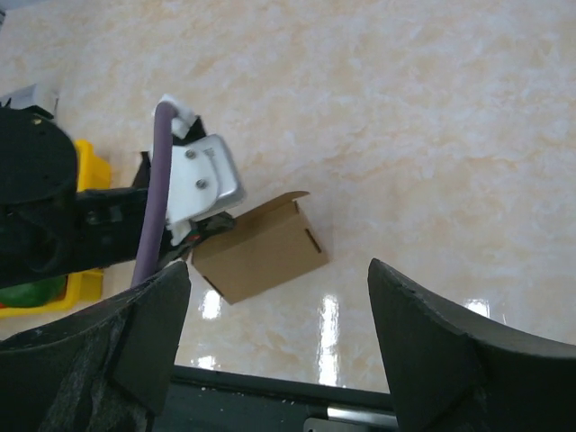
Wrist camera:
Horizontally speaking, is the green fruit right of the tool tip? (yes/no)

No.

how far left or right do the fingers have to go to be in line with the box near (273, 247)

Around 1.2 cm left.

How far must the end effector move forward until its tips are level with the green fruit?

Approx. 11.9 cm.

